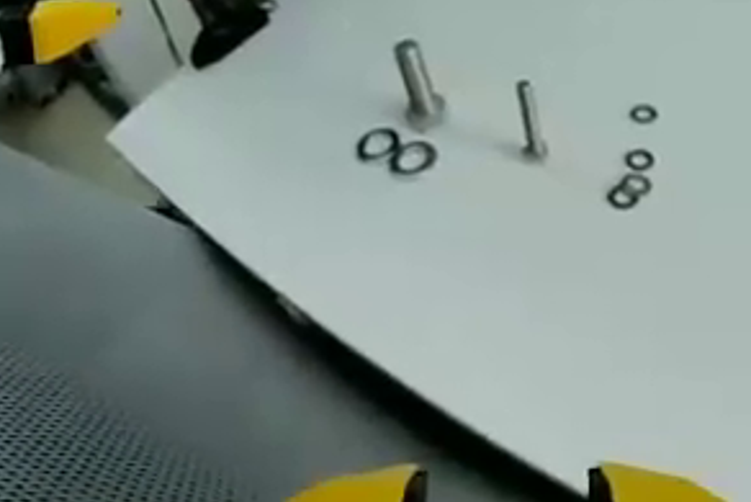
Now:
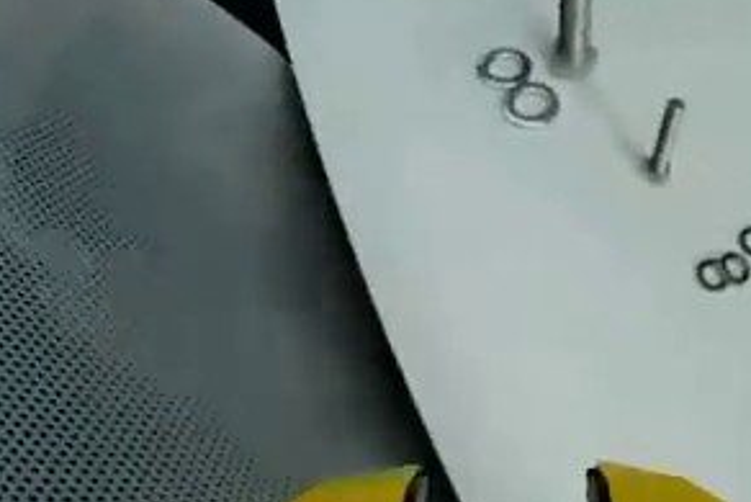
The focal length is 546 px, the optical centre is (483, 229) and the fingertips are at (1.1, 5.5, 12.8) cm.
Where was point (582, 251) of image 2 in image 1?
[510, 235]
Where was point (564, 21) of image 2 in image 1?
[409, 83]
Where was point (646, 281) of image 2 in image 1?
[564, 234]
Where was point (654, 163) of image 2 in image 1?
[531, 148]
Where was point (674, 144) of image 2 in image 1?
[538, 121]
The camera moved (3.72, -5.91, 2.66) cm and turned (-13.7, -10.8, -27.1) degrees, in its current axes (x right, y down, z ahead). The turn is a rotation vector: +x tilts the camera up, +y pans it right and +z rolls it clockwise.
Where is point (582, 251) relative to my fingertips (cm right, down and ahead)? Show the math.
Match in image 1: (510, 235)
Lens distortion: small
Without the rotation = (510, 235) rotated by (13.7, 10.8, 27.1) degrees = (639, 143)
Disparity in y = 143 - 251 = -108 px
Pixels from centre = 143 - 229 = -86 px
Depth = (focal length * move down - pixels from centre * move ahead) / disparity = (546 * (-5.91) - (-86) * 2.66) / (-108) = (-3226.86 - (-228.76)) / (-108) = -2998.1 / (-108) = 27.8 cm
Right of the camera = (x - centre x) * depth / focal length = (582 - 483) * 27.8 / 546 = 5.0 cm
Down from the camera = (y - centre y) * depth / focal length = (251 - 229) * 27.8 / 546 = 1.1 cm
From the fingertips = (right, down, depth) - fingertips = (5.0, 1.1, 27.8) - (1.1, 5.5, 12.8) = (3.9, -4.4, 15.0) cm
Between the fingers? no
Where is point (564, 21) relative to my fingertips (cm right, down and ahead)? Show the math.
Match in image 1: (409, 83)
Lens distortion: small
Without the rotation = (409, 83) rotated by (13.7, 10.8, 27.1) degrees = (622, -61)
Disparity in y = -61 - 21 = -82 px
Pixels from centre = -61 - 229 = -290 px
Depth = (focal length * move down - pixels from centre * move ahead) / disparity = (546 * (-5.91) - (-290) * 2.66) / (-82) = (-3226.86 - (-771.4)) / (-82) = -2455.46 / (-82) = 29.9 cm
Right of the camera ~ 4.7 cm
Down from the camera ~ -12.1 cm
From the fingertips = (right, down, depth) - fingertips = (4.7, -12.1, 29.9) - (1.1, 5.5, 12.8) = (3.6, -17.6, 17.1) cm
Between the fingers? no
